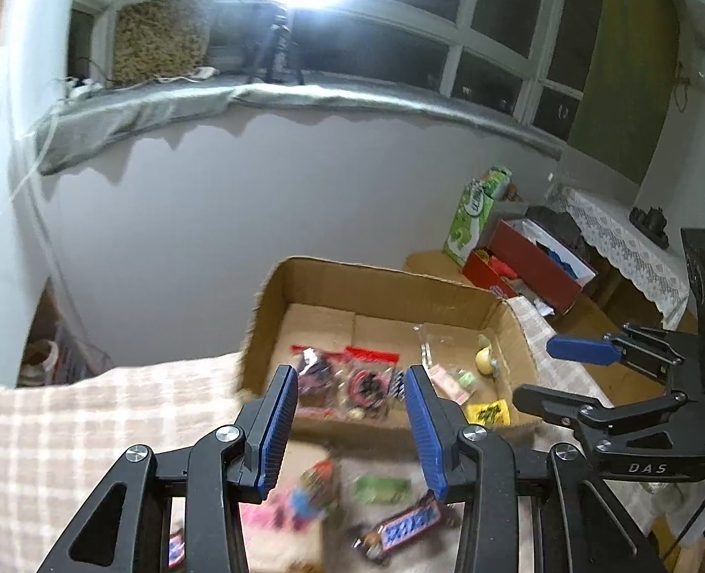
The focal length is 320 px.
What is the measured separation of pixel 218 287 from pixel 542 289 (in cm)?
83.2

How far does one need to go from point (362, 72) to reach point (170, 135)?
1086 mm

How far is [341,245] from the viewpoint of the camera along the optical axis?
0.795m

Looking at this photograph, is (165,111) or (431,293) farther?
(165,111)

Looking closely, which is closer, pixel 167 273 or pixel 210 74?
pixel 167 273

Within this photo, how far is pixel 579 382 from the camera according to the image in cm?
32.9

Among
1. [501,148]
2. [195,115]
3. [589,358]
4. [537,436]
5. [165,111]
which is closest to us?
[589,358]

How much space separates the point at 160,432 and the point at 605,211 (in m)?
1.375

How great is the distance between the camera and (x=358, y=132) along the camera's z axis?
616 mm

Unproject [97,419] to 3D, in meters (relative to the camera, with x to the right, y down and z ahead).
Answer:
(-0.231, 0.119, 0.198)

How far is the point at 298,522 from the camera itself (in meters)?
0.163

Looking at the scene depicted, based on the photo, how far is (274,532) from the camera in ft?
0.501

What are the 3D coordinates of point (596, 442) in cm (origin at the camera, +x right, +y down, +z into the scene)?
(11.2, 7.1, 9.9)

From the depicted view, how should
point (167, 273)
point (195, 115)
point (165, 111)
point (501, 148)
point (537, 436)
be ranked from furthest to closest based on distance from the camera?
point (501, 148)
point (167, 273)
point (195, 115)
point (165, 111)
point (537, 436)

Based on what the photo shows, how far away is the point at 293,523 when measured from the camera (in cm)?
16.1

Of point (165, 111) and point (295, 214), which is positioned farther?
point (295, 214)

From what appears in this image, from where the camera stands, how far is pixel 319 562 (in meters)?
0.142

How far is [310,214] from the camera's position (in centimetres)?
69.9

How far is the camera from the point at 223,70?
31.93 inches

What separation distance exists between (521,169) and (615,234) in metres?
0.441

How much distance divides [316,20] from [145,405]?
140.6cm

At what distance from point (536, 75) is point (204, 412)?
2.352 metres

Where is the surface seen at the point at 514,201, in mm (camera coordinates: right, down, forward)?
(493, -262, 850)
